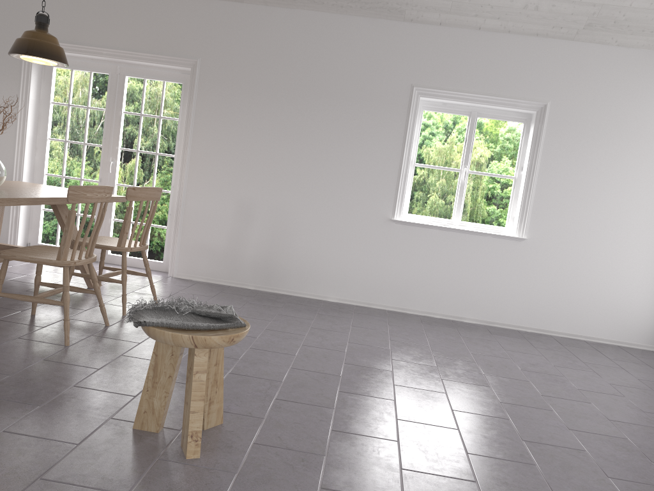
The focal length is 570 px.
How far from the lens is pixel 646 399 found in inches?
144

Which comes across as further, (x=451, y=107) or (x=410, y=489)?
(x=451, y=107)

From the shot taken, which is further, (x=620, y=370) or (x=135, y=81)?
(x=135, y=81)

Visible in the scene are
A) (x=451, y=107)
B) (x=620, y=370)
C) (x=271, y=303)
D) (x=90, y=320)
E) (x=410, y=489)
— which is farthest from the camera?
(x=451, y=107)

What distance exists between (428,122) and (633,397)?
2.94 m

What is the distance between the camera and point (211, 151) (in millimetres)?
5384

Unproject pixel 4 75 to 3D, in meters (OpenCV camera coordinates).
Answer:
(-3.13, -1.65, 5.50)

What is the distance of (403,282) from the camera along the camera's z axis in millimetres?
5338

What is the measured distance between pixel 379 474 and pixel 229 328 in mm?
812

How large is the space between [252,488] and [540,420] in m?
1.75

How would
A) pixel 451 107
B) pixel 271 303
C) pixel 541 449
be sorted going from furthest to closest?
pixel 451 107, pixel 271 303, pixel 541 449

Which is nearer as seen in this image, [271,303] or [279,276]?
[271,303]

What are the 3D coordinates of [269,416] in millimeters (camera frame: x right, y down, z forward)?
(-262, 784, 2599)

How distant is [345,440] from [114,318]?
2071 millimetres

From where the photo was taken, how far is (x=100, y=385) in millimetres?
2680

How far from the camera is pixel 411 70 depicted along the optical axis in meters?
5.16

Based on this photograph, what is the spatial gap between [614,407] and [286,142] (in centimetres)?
344

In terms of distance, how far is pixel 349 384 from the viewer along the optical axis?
125 inches

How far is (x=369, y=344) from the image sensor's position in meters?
4.07

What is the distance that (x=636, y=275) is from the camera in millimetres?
5147

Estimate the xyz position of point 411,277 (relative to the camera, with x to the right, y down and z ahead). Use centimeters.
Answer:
(80, 30, 533)

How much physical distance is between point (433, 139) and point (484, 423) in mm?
3175

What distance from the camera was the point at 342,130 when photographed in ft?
17.3
